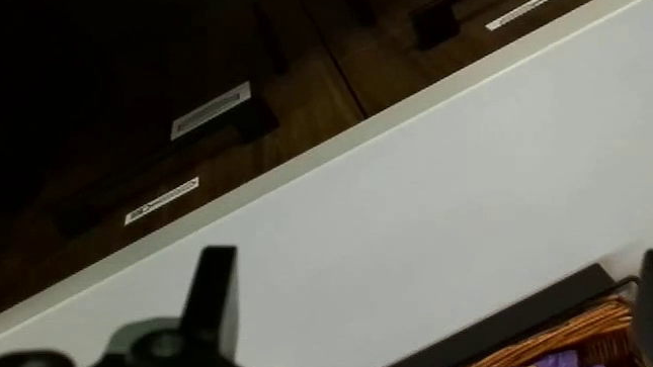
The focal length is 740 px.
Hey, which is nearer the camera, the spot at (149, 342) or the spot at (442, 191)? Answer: spot at (149, 342)
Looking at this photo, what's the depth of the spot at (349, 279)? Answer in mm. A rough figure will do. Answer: 604
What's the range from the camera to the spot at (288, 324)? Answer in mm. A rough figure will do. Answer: 611
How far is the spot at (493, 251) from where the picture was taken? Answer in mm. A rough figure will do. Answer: 615
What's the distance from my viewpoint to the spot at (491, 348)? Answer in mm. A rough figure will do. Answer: 628
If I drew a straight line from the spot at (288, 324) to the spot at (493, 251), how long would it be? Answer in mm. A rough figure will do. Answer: 179
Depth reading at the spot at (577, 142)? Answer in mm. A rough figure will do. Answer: 580
